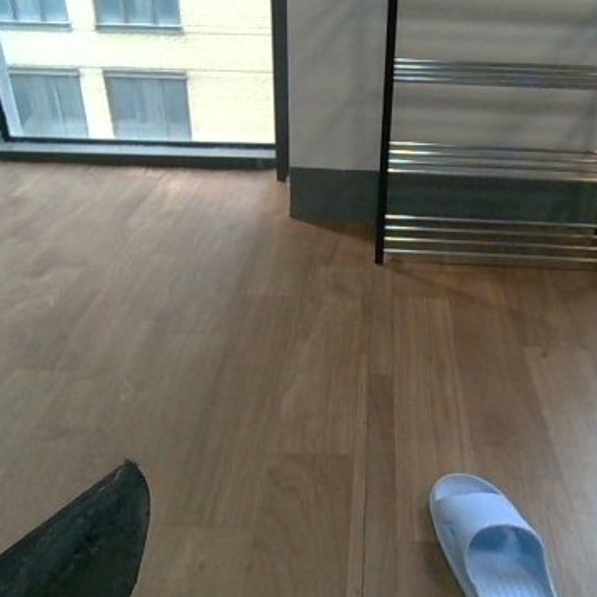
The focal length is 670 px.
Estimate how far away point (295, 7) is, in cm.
129.0
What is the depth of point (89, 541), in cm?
8.1
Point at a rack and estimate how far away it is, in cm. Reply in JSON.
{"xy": [404, 235], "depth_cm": 142.7}
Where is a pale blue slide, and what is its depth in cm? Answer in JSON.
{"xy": [496, 554], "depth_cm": 69.6}
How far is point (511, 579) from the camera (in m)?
0.67
